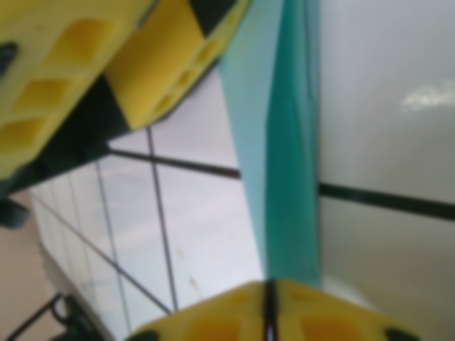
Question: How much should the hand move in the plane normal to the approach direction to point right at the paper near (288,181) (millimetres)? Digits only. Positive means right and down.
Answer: 6, -26

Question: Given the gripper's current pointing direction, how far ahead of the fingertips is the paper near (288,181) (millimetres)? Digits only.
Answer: 22

